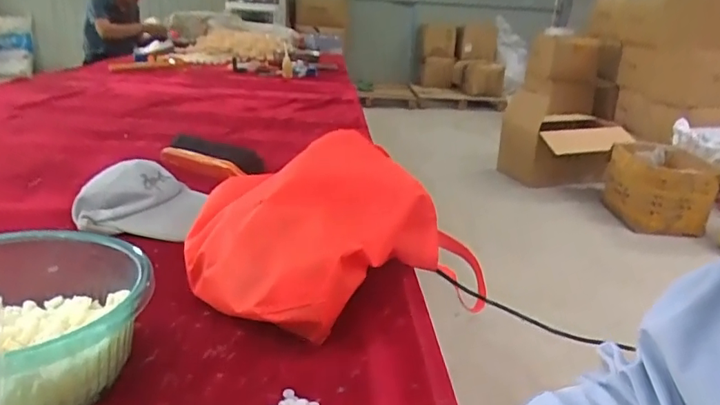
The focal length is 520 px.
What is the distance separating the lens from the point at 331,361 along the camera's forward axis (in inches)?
19.25

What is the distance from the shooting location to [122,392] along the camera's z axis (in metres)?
0.42

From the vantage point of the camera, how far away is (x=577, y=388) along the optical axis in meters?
0.35

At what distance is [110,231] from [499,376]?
1306mm

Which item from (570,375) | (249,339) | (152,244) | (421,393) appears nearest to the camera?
(421,393)

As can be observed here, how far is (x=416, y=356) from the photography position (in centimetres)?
52.1

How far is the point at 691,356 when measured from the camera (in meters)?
0.29

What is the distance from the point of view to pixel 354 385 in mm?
462

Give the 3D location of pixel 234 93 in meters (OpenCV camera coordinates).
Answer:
(-0.445, -0.386, 1.837)

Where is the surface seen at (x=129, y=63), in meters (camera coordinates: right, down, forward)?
(-0.867, -0.525, 1.956)

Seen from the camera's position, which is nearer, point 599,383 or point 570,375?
point 599,383

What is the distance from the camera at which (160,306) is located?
53.8 centimetres

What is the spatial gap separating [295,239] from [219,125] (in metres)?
0.74

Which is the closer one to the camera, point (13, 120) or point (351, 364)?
point (351, 364)

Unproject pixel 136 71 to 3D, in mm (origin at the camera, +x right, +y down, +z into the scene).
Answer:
(-850, -501, 1982)

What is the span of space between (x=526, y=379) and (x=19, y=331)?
1500mm

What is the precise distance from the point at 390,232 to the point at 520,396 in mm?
1197

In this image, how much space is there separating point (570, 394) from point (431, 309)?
1529 millimetres

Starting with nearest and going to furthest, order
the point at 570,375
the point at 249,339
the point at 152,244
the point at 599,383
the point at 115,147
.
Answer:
the point at 599,383 < the point at 249,339 < the point at 152,244 < the point at 115,147 < the point at 570,375

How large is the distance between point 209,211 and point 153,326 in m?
0.18

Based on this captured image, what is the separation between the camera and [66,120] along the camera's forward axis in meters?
1.22

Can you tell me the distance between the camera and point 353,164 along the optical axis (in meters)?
0.63

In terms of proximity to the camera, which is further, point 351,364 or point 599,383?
point 351,364
